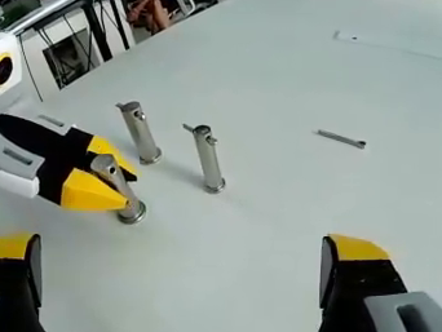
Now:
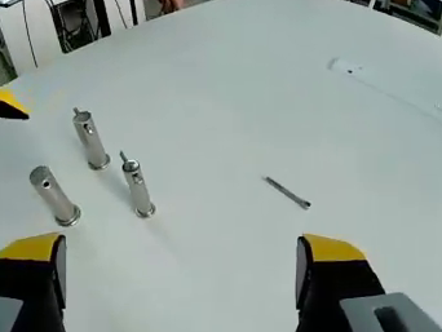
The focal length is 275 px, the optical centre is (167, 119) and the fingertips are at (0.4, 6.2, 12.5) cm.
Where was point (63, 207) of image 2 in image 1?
[130, 202]
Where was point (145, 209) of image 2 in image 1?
[215, 184]
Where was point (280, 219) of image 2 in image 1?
[344, 161]
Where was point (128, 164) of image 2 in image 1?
[200, 128]
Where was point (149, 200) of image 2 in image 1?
[219, 175]
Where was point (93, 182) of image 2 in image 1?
[151, 174]
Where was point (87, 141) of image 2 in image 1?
[138, 133]
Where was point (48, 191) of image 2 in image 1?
[115, 180]
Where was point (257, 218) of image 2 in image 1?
[324, 165]
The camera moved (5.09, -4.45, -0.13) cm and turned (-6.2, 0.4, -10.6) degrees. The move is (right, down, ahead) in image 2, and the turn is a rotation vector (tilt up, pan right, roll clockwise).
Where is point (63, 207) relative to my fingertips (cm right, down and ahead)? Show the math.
Match in image 1: (130, 202)
Lens distortion: too large to triangulate
Estimated depth: about 22.2 cm
Right of the camera: about -9.2 cm
Down from the camera: about 7.8 cm
From the fingertips = (right, down, depth) - fingertips = (-9.2, 7.8, 22.2) - (0.4, 6.2, 12.5) = (-9.6, 1.6, 9.7) cm
Between the fingers? no
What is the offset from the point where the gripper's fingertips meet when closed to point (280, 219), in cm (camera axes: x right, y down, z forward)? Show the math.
Match in image 1: (344, 161)
Lens distortion: significant, but it mostly cancels in the depth
Without the rotation = (344, 161) rotated by (6.2, -0.4, 10.6) degrees = (331, 162)
Parallax in y = 162 - 219 = -57 px
Pixels from centre = 162 - 119 = 43 px
Depth = (focal length * move down - pixels from centre * move ahead) / parallax = (275 * (-4.45) - 43 * (-0.13)) / (-57) = (-1223.75 - (-5.59)) / (-57) = -1218.16 / (-57) = 21.4 cm
Right of the camera: about 9.8 cm
Down from the camera: about 8.8 cm
From the fingertips = (right, down, depth) - fingertips = (9.8, 8.8, 21.4) - (0.4, 6.2, 12.5) = (9.4, 2.6, 8.9) cm
Between the fingers? no
